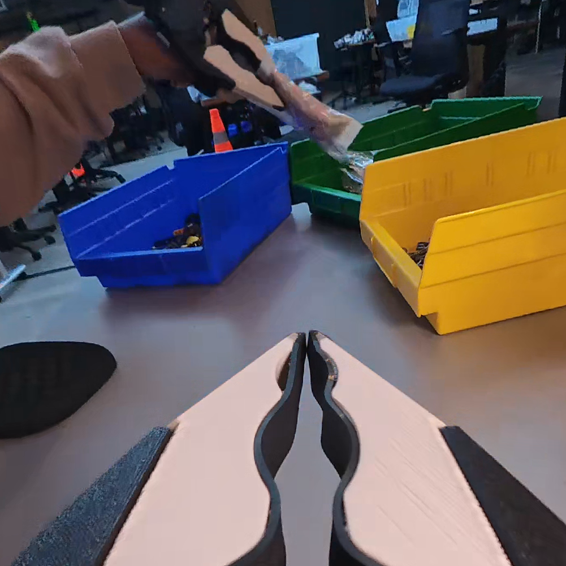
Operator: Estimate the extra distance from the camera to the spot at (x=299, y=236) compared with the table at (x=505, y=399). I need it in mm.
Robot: roughly 402 millimetres
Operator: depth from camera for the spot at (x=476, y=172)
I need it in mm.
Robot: roughly 519 millimetres
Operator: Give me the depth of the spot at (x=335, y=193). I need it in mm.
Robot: roughly 648 millimetres
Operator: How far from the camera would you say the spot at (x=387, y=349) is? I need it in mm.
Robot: roughly 371 millimetres
